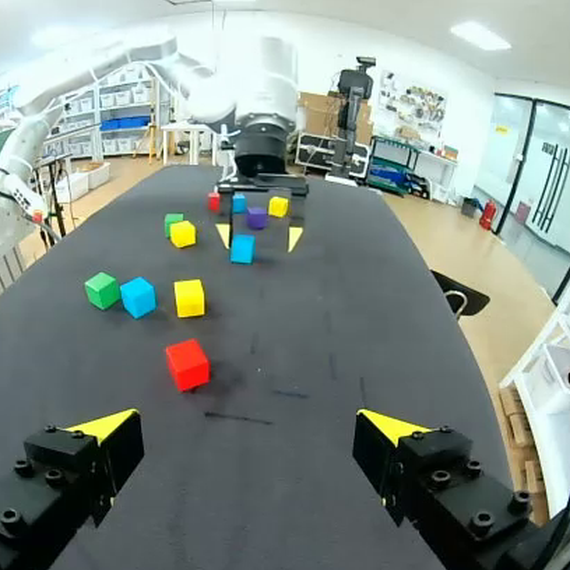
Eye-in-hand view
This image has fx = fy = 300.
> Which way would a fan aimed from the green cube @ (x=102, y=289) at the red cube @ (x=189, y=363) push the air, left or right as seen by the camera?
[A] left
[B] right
B
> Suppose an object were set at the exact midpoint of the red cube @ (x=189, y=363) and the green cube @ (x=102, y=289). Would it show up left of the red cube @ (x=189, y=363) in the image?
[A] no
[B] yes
B
